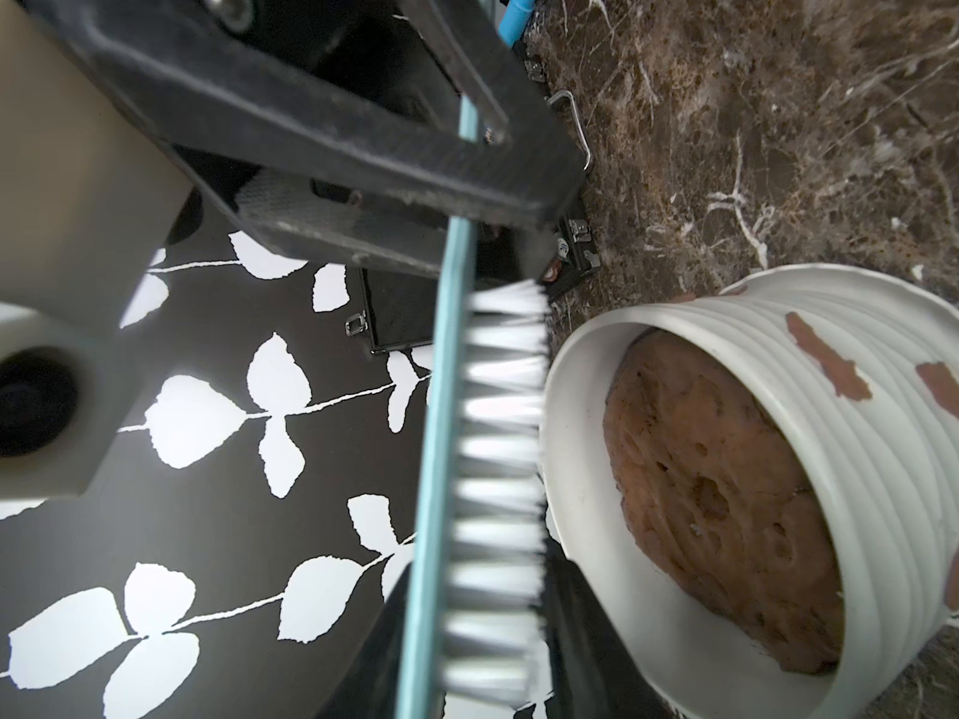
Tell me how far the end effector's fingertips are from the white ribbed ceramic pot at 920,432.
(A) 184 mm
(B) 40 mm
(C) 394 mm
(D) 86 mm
A
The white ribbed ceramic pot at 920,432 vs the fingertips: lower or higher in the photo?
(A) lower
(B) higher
B
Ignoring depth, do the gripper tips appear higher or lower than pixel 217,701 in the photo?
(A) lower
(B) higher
B
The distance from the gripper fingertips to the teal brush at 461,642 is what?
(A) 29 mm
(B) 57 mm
A
